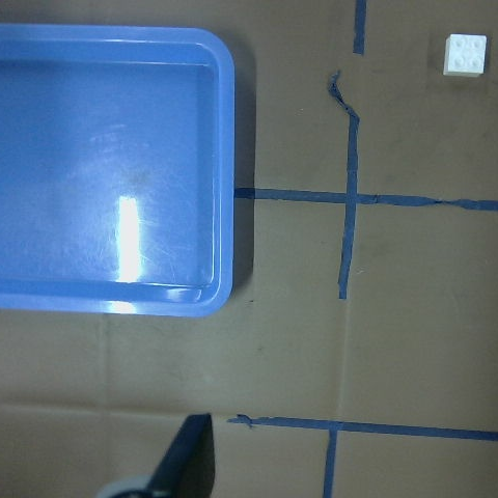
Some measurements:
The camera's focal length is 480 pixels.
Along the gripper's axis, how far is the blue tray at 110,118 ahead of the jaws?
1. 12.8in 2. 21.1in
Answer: 1. 12.8in
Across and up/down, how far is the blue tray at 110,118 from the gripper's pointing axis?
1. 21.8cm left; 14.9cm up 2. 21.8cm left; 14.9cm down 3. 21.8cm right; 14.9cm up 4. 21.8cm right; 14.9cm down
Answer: 1. 21.8cm left; 14.9cm up
